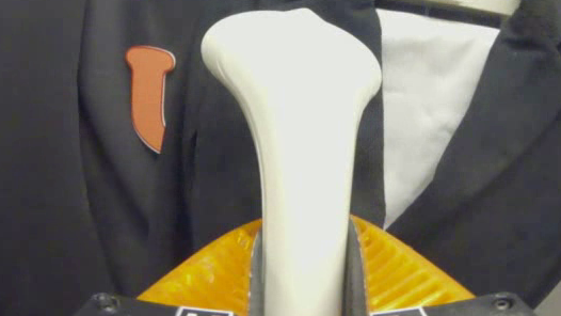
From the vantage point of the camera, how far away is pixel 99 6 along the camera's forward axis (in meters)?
0.695

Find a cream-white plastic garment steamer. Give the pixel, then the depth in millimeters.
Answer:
(299, 163), 126 millimeters

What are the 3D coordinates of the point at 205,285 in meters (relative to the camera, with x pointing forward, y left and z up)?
(0.097, 0.023, -0.046)

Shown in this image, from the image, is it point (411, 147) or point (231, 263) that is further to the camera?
point (411, 147)

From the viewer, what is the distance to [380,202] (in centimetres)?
22.5

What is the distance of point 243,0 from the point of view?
23.0 centimetres

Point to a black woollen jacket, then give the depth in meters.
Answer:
(526, 142), 0.186 meters

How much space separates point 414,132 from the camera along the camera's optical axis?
21.6 centimetres

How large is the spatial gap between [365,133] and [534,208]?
149 millimetres

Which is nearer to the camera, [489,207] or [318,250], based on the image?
[318,250]

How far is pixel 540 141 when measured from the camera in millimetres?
188

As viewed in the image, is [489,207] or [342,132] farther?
[489,207]

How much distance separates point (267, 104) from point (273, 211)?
0.047 m

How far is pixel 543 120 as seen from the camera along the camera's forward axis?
180 millimetres

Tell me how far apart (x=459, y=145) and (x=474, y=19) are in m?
0.107

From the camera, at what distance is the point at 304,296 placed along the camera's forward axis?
0.108 metres

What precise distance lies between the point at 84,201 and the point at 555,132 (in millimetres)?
1046

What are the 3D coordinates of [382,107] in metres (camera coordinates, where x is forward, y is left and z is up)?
(0.218, -0.067, 0.037)

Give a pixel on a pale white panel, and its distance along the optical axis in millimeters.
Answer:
(430, 99), 209 millimeters

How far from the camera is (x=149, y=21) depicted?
717 mm
